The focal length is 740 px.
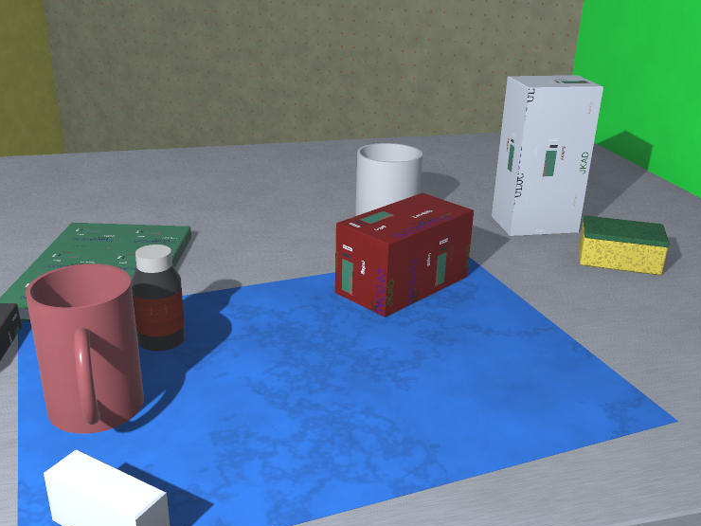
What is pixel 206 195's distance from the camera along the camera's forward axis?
3.323 ft

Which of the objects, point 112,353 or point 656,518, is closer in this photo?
point 656,518

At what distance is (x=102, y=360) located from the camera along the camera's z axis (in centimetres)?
53.1

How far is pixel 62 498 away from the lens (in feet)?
1.491

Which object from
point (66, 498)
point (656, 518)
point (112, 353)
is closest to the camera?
point (66, 498)

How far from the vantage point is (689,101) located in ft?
3.478

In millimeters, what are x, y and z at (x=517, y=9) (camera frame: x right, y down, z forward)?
(604, -914, 2694)

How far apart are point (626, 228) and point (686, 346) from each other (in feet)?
0.616

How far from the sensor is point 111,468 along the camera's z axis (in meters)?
0.458

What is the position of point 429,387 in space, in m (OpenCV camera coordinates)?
(0.066, 0.103, 0.618)

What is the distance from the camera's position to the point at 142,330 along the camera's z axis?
65.0 centimetres

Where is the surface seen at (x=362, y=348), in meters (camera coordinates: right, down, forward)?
(0.011, 0.077, 0.670)

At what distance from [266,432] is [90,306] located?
0.522ft

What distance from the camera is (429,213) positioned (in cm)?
75.8

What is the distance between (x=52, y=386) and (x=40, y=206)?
492mm

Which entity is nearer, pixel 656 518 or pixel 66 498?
pixel 66 498

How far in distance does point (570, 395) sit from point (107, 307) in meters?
0.371

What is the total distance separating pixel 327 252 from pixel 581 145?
1.061 ft

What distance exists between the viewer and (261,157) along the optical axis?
1.173m

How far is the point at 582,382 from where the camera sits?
0.630 meters

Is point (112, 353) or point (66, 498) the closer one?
point (66, 498)

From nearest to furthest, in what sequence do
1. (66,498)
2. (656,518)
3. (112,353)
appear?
1. (66,498)
2. (656,518)
3. (112,353)

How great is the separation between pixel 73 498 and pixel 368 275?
0.353 metres
